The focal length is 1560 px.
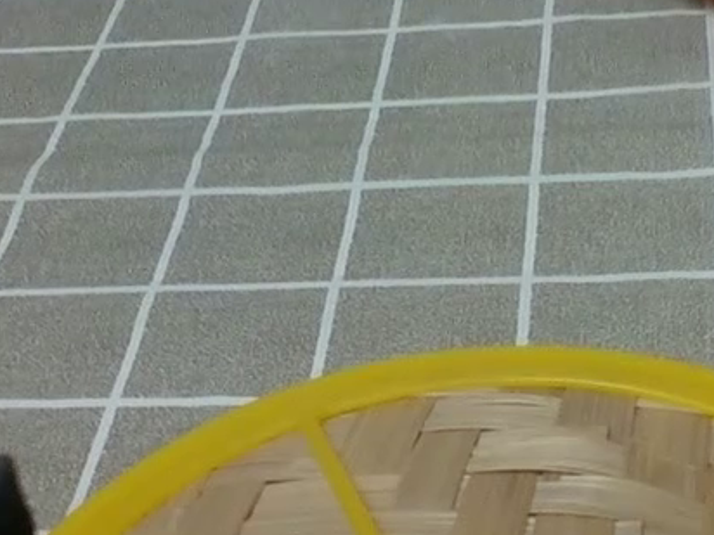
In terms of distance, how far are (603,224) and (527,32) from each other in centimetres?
9.9

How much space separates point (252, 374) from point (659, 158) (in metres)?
0.13

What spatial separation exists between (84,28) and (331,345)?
0.20m

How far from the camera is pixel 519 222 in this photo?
0.41 m

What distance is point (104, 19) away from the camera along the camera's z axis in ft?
1.74

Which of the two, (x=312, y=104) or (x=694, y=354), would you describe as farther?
(x=312, y=104)

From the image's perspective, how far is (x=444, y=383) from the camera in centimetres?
32.1

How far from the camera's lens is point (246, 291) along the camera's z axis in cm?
40.6

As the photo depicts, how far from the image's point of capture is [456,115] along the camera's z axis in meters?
0.45

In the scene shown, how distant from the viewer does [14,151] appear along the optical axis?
18.77 inches

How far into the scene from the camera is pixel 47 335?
406 millimetres

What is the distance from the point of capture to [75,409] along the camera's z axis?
0.38 meters

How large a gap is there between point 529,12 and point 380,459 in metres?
0.23

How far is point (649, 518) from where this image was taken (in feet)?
0.90

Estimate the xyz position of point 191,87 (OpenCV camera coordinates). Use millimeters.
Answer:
(-52, -56, 487)

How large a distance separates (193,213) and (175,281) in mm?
29

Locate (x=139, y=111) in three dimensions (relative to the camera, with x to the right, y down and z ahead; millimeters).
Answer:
(-67, -48, 482)

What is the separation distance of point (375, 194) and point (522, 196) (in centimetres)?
4.1

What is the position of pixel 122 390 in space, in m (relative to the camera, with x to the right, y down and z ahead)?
(-0.057, 0.030, 0.385)
